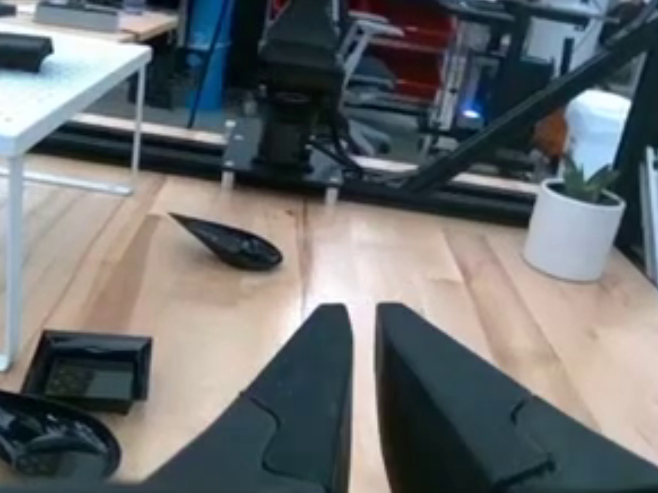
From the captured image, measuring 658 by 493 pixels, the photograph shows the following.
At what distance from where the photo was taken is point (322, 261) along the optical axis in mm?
614

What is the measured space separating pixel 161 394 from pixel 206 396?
0.083ft

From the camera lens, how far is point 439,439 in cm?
7.5

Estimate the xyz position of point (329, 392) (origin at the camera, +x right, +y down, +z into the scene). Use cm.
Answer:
(0.0, 1.5, 7.6)

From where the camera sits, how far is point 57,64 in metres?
0.497

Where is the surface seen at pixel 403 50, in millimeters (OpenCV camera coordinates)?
(344, -919, 3418)

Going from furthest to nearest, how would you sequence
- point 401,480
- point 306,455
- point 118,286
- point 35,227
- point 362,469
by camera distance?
point 35,227, point 118,286, point 362,469, point 401,480, point 306,455

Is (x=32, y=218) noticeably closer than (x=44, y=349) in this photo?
No

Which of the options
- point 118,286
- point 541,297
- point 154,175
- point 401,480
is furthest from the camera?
point 154,175

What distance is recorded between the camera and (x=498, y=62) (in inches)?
132.13

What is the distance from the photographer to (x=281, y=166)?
2.467 ft

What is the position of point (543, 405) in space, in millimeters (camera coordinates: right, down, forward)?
(21, 16, 75)

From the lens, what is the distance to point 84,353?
0.398m

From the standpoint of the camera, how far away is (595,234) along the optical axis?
663mm

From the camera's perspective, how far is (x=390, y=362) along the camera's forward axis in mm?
93

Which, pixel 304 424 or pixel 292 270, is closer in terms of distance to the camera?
pixel 304 424

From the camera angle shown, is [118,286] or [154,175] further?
[154,175]

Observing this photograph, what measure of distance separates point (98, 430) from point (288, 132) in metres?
0.453

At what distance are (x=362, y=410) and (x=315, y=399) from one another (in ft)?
1.195

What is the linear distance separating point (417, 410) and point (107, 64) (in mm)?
491

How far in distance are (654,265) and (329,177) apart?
1.075 feet

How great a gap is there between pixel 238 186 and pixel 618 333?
1.257ft

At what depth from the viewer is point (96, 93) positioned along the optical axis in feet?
1.535
